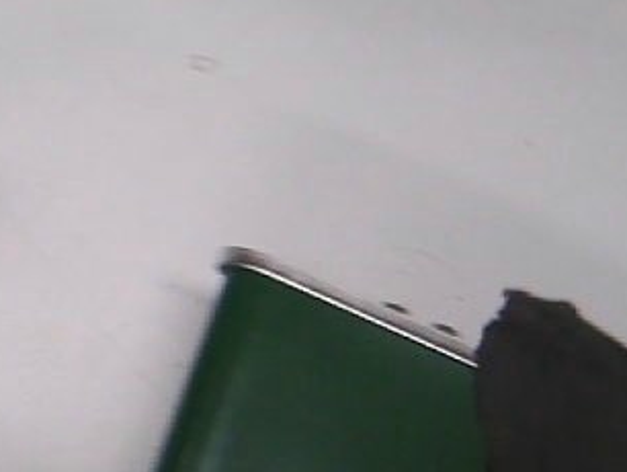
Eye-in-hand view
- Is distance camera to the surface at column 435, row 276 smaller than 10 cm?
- Nope.
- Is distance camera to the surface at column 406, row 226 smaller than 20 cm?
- Nope.
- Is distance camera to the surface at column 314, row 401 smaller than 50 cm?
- Yep.
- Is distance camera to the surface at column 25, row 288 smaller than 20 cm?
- Nope.
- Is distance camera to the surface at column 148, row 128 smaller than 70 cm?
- Yep.
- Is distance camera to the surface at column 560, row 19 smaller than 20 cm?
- Nope.
